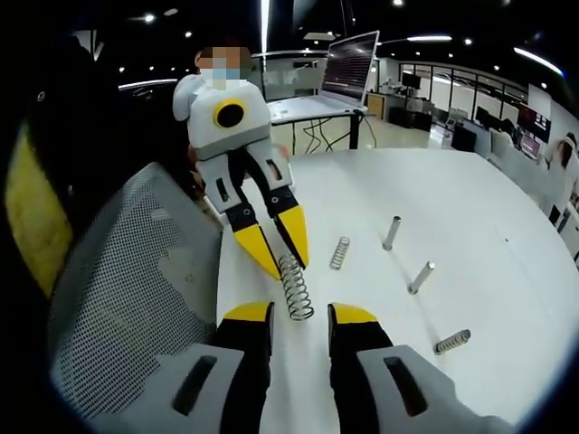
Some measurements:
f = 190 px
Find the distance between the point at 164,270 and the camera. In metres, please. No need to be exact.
The point at 164,270 sits 0.19 metres from the camera.
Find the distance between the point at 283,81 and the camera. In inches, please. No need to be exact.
From the viewpoint of this photo, the point at 283,81 is 190 inches away.
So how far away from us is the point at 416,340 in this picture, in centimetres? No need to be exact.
Relative to the camera, the point at 416,340 sits at a depth of 16 centimetres.
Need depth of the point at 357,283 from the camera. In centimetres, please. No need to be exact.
In this image, the depth of the point at 357,283 is roughly 23 centimetres.
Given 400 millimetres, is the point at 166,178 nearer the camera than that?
yes
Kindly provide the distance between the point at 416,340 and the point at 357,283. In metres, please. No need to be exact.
Measured point to point, the point at 416,340 and the point at 357,283 are 0.11 metres apart.
